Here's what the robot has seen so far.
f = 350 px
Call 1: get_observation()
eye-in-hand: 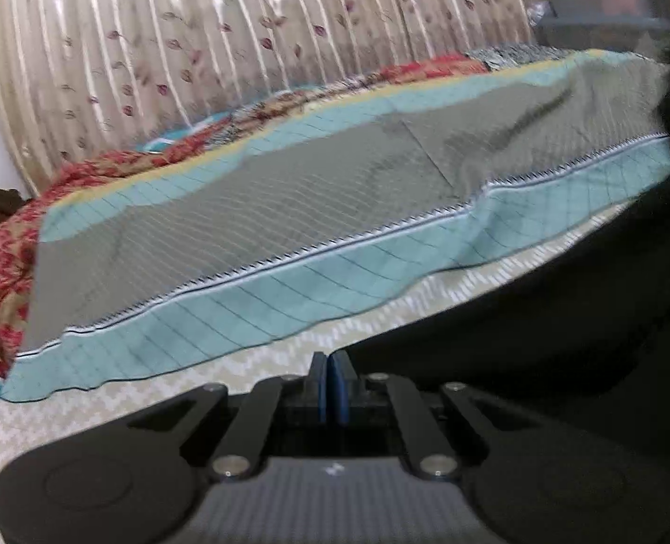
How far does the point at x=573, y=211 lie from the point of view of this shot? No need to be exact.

It's roughly 316 mm from the lens.

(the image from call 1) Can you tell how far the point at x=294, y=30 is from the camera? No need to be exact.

I'd say 904 mm.

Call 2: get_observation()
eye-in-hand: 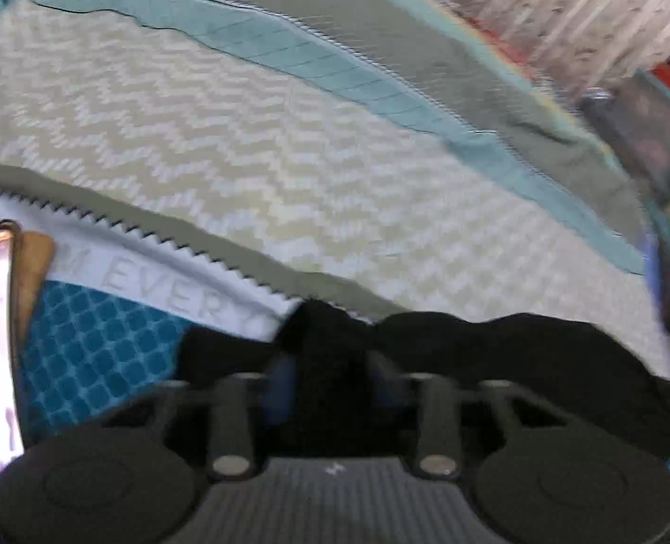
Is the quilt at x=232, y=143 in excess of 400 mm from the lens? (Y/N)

N

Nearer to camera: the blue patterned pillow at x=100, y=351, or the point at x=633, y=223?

The blue patterned pillow at x=100, y=351.

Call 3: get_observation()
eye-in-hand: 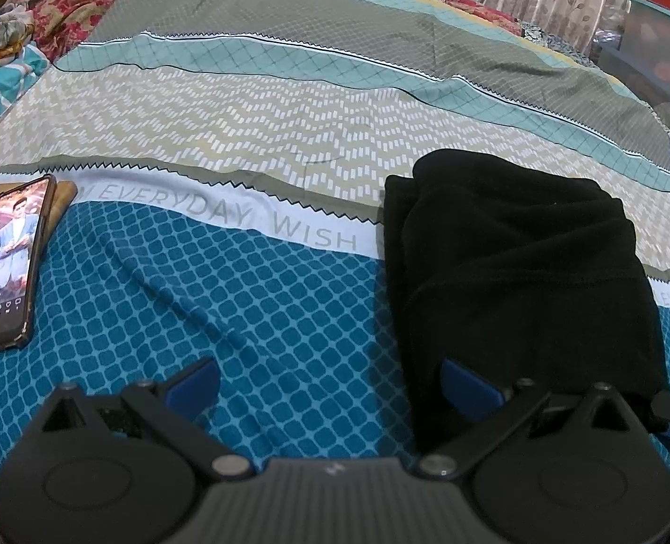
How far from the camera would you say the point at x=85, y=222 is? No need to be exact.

224 mm from the camera.

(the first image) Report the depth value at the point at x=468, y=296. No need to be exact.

I'd say 280 mm.

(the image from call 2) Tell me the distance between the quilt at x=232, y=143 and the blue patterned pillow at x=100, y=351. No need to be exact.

About 172 mm.

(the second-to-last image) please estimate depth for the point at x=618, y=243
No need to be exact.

616 mm, roughly.

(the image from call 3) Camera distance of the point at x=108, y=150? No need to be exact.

291 mm.

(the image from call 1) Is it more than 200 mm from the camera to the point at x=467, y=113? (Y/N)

Y

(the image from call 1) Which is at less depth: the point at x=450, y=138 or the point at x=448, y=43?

That would be the point at x=450, y=138.

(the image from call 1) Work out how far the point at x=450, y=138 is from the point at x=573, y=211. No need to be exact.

Close to 184 mm.

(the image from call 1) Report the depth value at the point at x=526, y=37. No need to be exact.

About 963 mm.

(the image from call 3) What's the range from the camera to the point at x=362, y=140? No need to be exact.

Depth: 369 mm.

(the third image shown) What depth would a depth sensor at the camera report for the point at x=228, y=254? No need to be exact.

235 mm from the camera.

